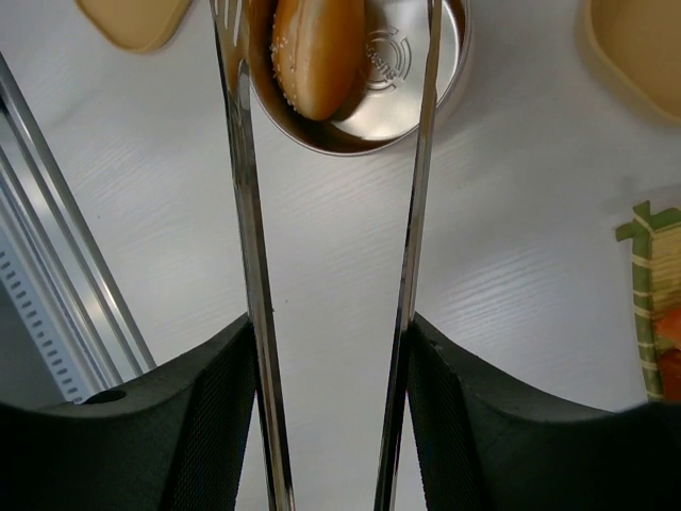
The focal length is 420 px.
hey which is nearer the gripper tips, the seeded bun or the metal rail?
(A) the metal rail (B) the seeded bun
Answer: (B) the seeded bun
Is the closest approach of the TCP's axis to the round tin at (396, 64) within 2 in?
(A) No (B) Yes
Answer: (B) Yes
How far in front of the tool tip does the oblong box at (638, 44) sit along the approach axis, ignoring sideways offset?
(A) 3.7 in (B) 1.7 in (C) 5.4 in (D) 2.5 in
Answer: (C) 5.4 in
How far ahead along the tool axis is the round tin from the TCP?
(A) 6.7 in (B) 4.1 in
Answer: (A) 6.7 in
Sideways, where's the oblong box compared to the fingertips?
(A) right by 6.1 in (B) left by 6.1 in
Answer: (A) right by 6.1 in
